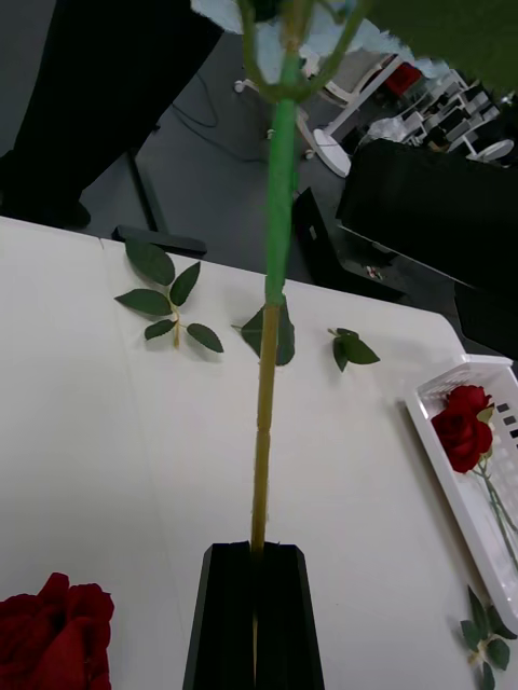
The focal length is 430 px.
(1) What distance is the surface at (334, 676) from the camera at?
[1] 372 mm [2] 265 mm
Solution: [1]
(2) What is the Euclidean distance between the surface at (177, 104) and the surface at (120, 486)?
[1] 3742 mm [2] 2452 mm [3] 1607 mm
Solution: [2]
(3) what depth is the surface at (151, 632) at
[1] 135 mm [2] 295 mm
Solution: [2]
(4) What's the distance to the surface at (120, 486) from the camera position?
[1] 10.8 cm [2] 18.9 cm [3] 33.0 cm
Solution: [3]
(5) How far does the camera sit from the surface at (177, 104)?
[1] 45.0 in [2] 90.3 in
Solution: [2]
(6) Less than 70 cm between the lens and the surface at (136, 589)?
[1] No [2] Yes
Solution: [2]
